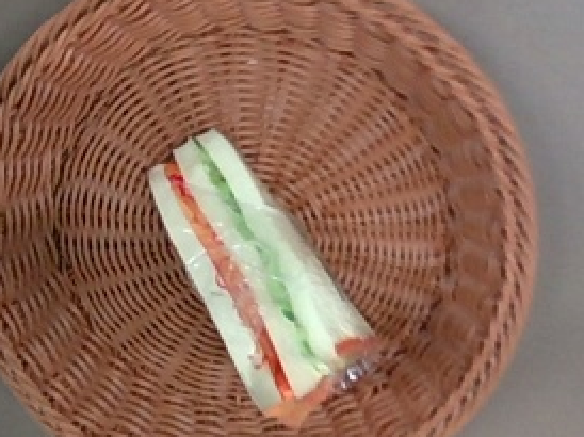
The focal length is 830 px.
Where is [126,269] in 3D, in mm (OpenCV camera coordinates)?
(-92, 28, 469)

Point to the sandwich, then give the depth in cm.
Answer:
[261, 278], 38.2 cm

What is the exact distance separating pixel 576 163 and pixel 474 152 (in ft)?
0.260

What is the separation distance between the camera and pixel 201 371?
18.99 inches

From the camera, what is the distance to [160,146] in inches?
17.54

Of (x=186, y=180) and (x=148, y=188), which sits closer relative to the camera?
(x=186, y=180)

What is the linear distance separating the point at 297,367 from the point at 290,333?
0.015m

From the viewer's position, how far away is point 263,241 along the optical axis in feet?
1.287

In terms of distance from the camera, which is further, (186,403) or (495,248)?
(186,403)

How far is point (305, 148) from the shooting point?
0.438 metres

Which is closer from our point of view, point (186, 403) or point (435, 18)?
point (435, 18)

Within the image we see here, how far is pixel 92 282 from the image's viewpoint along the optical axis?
1.553 ft

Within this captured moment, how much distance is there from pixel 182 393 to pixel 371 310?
0.402 ft

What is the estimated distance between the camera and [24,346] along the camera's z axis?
0.450 meters

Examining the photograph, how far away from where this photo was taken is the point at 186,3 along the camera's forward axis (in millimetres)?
405

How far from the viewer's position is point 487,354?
42.2 centimetres

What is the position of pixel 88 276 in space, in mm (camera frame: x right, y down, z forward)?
(-114, 32, 473)

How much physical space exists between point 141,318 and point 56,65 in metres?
0.151

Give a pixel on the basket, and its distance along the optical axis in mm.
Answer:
[65, 128], 446 mm
